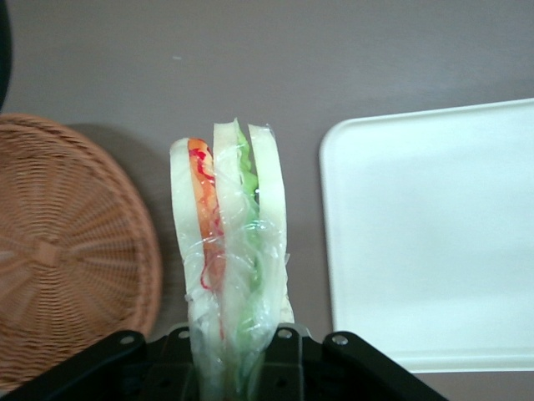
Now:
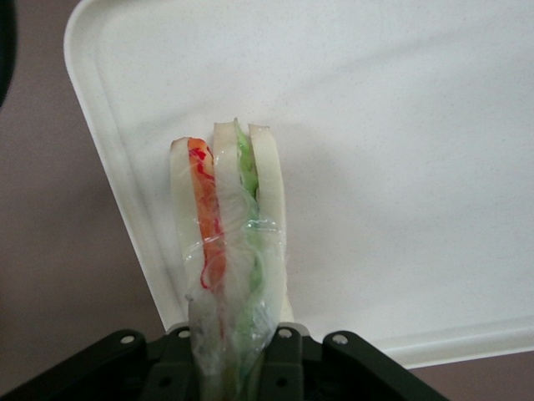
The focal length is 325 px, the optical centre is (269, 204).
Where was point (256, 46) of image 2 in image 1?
[425, 152]
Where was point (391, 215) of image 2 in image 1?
[494, 260]
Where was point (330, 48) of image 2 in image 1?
[468, 158]
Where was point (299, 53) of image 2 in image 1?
[449, 158]
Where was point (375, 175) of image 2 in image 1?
[486, 233]
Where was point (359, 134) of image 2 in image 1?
[479, 207]
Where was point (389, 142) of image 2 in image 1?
[497, 214]
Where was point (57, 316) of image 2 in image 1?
hidden
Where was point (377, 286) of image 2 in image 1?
[480, 307]
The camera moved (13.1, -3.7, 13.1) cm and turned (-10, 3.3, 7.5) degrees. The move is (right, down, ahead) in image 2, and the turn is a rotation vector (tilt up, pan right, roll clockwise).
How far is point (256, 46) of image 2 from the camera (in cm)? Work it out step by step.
Match in image 1: (425, 152)
Lens distortion: small
Corrected for the turn = (425, 152) rotated by (10, -3.3, -7.5) degrees = (398, 74)
Disparity in x = 398 - 256 = 142 px
Pixels from centre = 398 - 269 = 129 px
Depth = (focal length × move right - pixels from centre × move ahead) / disparity = (325 × 13.1 - 129 × 13.1) / 142 = (4257.5 - 1689.9) / 142 = 2567.6 / 142 = 18.1 cm
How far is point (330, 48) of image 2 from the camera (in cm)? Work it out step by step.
Match in image 1: (468, 158)
Lens distortion: small
Corrected for the turn = (468, 158) rotated by (10, -3.3, -7.5) degrees = (440, 75)
Disparity in x = 440 - 330 = 110 px
Pixels from centre = 440 - 269 = 171 px
Depth = (focal length × move right - pixels from centre × move ahead) / disparity = (325 × 13.1 - 171 × 13.1) / 110 = (4257.5 - 2240.1) / 110 = 2017.4 / 110 = 18.3 cm
